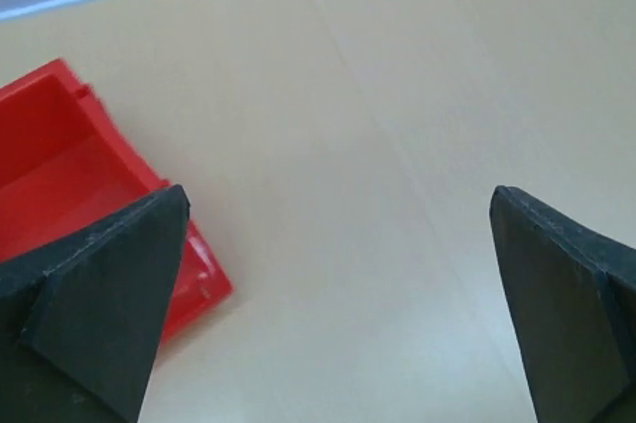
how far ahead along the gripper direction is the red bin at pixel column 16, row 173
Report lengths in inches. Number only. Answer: 5.5
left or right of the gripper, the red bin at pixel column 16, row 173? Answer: left
